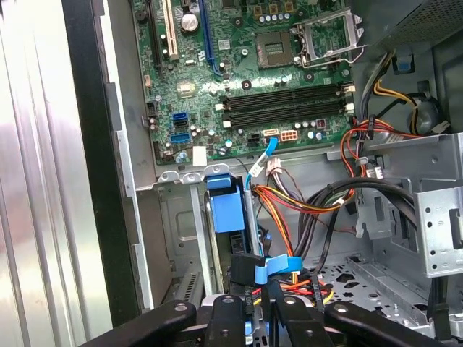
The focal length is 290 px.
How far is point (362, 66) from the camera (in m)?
0.36
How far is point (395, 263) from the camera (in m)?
0.31
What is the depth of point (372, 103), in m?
0.36
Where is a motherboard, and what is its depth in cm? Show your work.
Position in the image: (235, 77)
Edge pixels: (142, 82), (351, 82)
Span in pixels = 351 − 142 = 209 px
Real span ≈ 24.8 cm
Distance from the camera = focal length × real span / span in pixels = 290 × 24.8 / 209 = 34.4 cm
